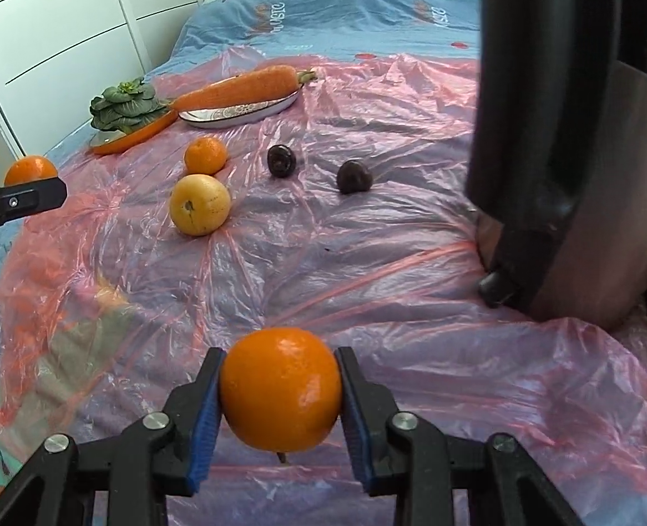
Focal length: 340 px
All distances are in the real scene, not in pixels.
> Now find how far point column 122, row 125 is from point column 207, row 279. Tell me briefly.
My estimate is 14.8 inches.
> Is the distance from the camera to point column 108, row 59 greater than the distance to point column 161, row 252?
yes
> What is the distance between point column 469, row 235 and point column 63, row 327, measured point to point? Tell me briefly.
About 12.6 inches.
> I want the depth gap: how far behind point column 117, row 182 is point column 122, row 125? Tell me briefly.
My estimate is 3.3 inches.
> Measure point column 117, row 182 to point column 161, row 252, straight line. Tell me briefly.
Estimated: 6.7 inches.
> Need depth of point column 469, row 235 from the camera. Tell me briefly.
Close to 9.2 inches.
